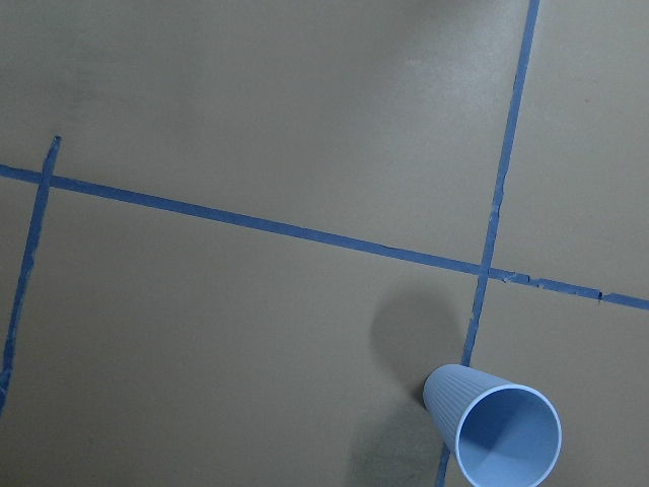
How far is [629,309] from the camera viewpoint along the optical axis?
0.474 meters

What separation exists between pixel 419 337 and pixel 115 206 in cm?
29.6

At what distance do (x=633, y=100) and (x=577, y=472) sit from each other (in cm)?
37.6

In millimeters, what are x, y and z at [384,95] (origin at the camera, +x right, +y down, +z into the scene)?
(55, -139, 435)

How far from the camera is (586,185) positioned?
0.465 metres

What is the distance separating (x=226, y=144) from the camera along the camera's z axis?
0.415 m

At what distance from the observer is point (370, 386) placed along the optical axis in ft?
1.435

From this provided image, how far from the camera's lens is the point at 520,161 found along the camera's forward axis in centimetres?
45.5

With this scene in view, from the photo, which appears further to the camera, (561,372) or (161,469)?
(561,372)

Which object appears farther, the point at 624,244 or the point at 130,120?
the point at 624,244

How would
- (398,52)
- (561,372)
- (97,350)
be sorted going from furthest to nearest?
1. (561,372)
2. (398,52)
3. (97,350)

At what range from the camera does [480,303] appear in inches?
17.76

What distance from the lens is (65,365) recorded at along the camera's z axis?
399 millimetres

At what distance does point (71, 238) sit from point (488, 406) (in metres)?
0.393

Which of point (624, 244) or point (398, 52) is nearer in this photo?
point (398, 52)

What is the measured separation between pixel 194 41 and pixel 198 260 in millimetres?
191

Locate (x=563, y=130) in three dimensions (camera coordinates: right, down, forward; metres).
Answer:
(0.233, -0.113, 0.461)

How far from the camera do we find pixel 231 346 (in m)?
0.419

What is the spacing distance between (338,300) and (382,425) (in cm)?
12.5

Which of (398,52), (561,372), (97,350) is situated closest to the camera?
(97,350)

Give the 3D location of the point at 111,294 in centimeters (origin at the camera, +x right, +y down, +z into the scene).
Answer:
(-18.3, 4.1, 40.4)

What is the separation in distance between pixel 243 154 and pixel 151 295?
14.7 centimetres

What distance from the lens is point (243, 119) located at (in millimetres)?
417
